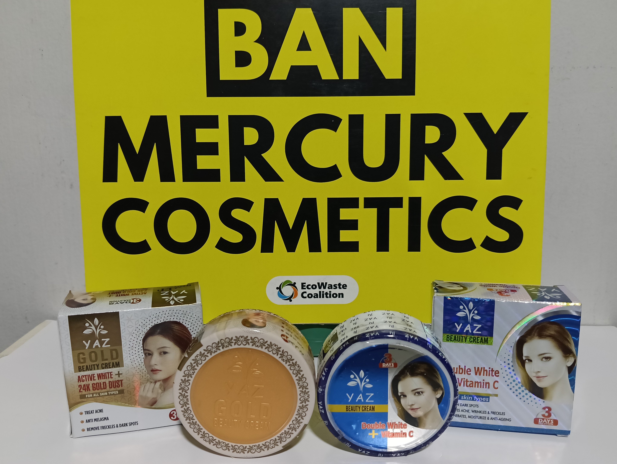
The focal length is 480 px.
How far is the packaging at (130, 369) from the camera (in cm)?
26.0
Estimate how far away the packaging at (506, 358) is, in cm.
25.3
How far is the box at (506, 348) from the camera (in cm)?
25.3
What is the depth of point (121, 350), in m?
0.245
